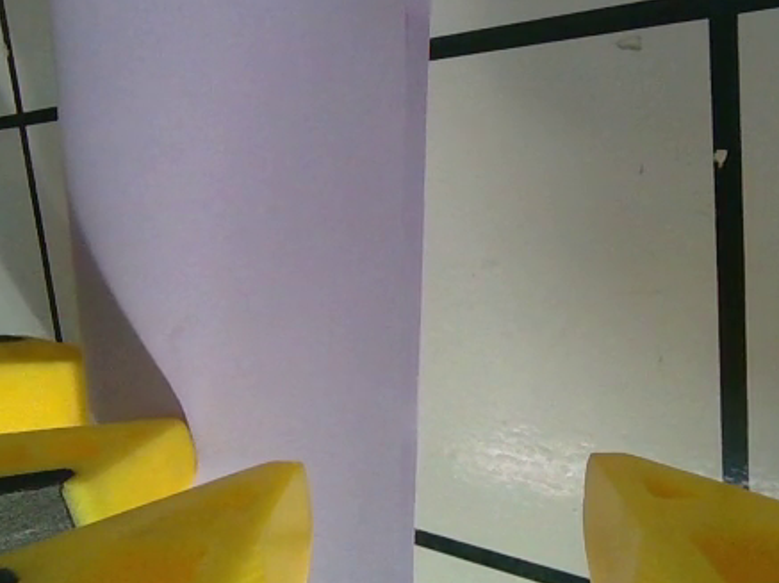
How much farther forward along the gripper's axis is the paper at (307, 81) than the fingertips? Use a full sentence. Depth-wise, along the approach, the paper at (307, 81) lies in front of the fingers by 0.075 metres.
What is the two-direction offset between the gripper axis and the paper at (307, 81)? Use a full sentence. The in-plane displacement from the gripper axis to the paper at (307, 81) amounts to 0.027 metres to the left and 0.036 metres up.
